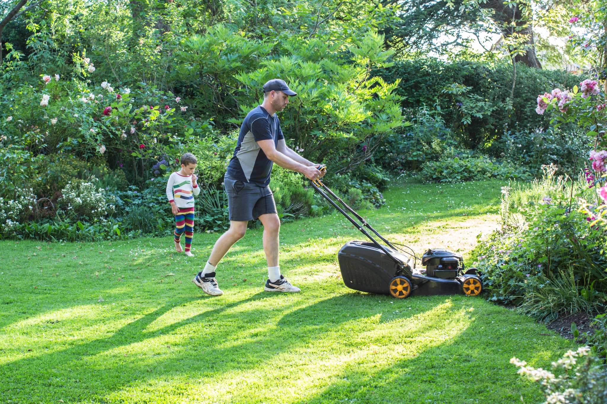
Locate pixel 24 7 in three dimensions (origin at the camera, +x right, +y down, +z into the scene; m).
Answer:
(-6.83, -4.76, 13.27)

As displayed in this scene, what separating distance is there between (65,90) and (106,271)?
5732 mm

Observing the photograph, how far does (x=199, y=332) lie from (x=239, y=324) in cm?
33

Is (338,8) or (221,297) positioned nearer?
(221,297)

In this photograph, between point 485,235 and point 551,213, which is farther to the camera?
point 485,235

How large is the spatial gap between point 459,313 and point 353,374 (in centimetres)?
134

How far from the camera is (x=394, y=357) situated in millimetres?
3430

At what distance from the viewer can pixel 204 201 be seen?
862 centimetres

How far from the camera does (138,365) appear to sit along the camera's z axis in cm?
342

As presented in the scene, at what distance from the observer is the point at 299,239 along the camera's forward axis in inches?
291

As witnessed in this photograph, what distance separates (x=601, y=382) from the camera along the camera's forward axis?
1.82 m

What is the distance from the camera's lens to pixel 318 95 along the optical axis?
9.59 m

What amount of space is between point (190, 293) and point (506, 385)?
10.1ft

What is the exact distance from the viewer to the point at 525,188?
8.90 metres

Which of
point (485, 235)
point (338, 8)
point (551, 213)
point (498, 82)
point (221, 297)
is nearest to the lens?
point (551, 213)

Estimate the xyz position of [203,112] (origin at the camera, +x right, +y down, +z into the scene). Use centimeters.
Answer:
(-208, -187, 1124)

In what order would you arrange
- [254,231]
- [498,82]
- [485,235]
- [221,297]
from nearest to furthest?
[221,297] < [485,235] < [254,231] < [498,82]

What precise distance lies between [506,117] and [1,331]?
45.2ft

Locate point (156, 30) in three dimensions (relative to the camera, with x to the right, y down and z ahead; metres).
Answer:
(-3.13, -3.68, 11.57)

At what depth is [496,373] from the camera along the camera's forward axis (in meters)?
3.12

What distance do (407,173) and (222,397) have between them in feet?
35.5

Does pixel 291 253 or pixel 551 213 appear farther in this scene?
pixel 291 253

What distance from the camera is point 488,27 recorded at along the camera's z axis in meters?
16.8
